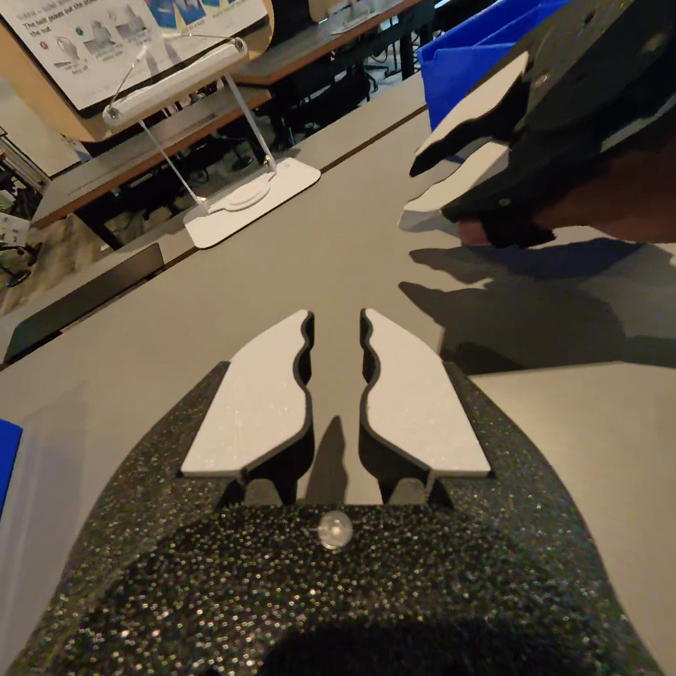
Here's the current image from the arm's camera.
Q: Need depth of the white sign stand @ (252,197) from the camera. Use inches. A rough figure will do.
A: 18 inches
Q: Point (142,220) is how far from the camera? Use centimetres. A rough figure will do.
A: 286 centimetres
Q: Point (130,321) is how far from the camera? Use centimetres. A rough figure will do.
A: 36 centimetres
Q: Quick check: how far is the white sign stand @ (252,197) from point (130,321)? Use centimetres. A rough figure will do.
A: 26 centimetres
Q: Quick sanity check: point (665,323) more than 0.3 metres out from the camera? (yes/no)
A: no
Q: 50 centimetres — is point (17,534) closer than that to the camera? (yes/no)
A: yes
